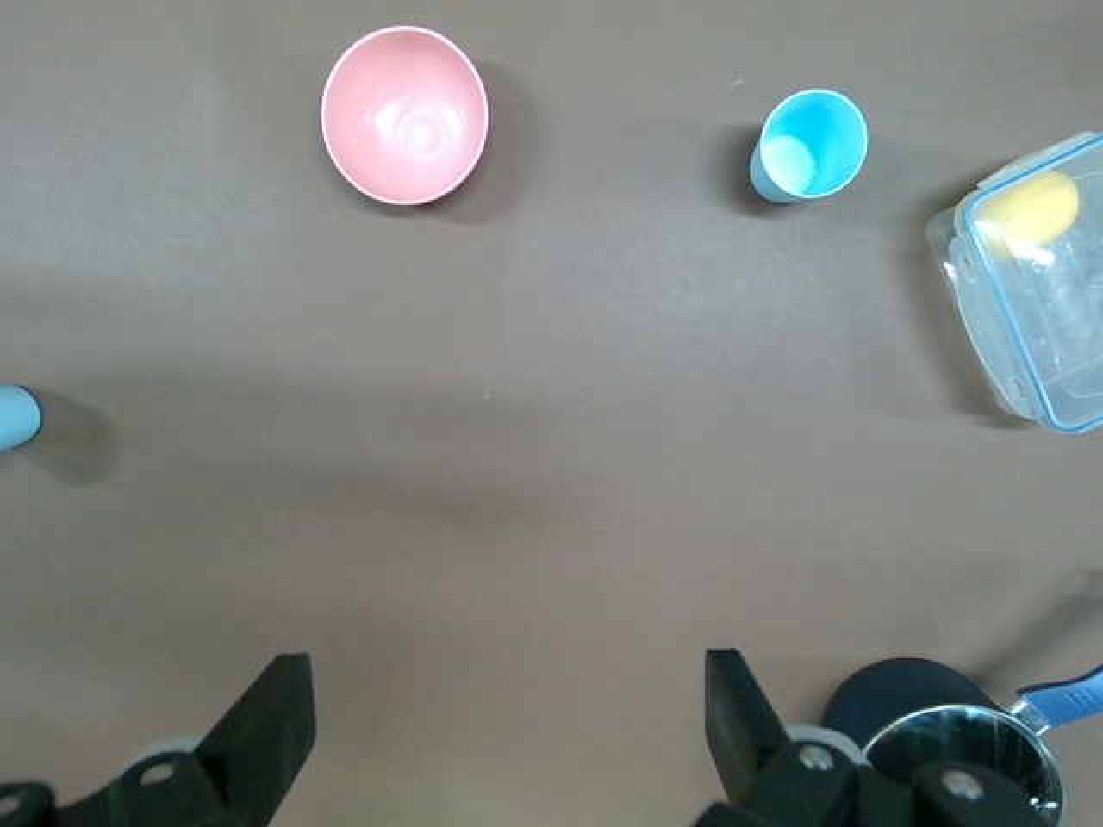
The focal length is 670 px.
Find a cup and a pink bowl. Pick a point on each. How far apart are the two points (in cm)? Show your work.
Cup: at (814, 142), depth ≈ 54.1 cm
Pink bowl: at (404, 99), depth ≈ 55.7 cm
Gap in the image plane ≈ 34.1 cm
Depth gap = 55.7 - 54.1 = 1.6 cm
Distance = sqrt(gap in the image plane^2 + depth gap^2) = sqrt(34.1^2 + 1.6^2) = 34.1 cm
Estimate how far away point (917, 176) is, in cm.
55.3
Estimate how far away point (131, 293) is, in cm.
61.1
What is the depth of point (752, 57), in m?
0.548
